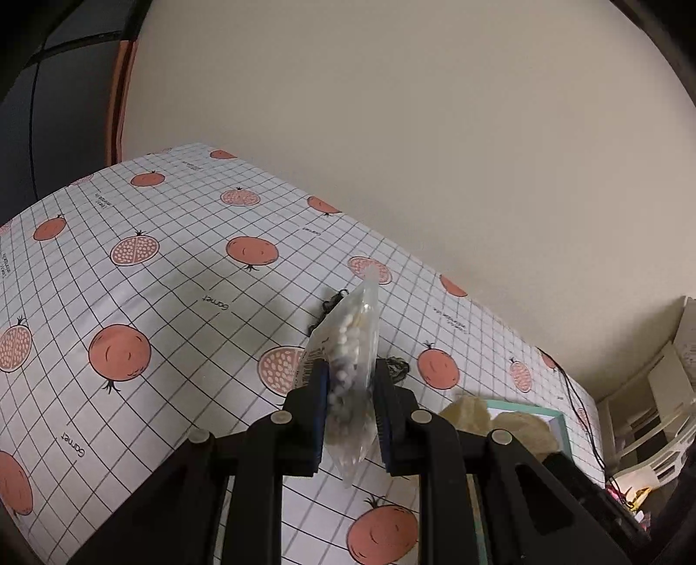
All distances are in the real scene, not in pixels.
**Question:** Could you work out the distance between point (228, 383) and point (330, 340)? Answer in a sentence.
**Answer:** The direct distance between point (228, 383) and point (330, 340) works out to 5.9 inches.

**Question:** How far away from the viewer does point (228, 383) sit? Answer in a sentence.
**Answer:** Point (228, 383) is at a depth of 8.4 inches.

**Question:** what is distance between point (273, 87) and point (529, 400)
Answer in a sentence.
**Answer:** Point (529, 400) lies at a distance from point (273, 87) of about 32.1 inches.

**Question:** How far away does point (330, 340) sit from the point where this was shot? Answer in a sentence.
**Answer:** Along the camera's viewing axis, point (330, 340) is 4.5 inches out.

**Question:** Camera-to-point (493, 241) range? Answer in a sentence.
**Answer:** Relative to the camera, point (493, 241) sits at a depth of 17.4 inches.

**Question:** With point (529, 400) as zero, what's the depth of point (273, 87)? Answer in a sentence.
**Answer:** The front-to-back separation from point (529, 400) back to point (273, 87) is 4.2 inches.

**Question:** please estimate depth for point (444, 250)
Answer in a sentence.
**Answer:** The depth at point (444, 250) is 19.0 inches.

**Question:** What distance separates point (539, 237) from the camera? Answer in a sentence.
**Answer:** The camera's distance to point (539, 237) comes out to 15.7 inches.

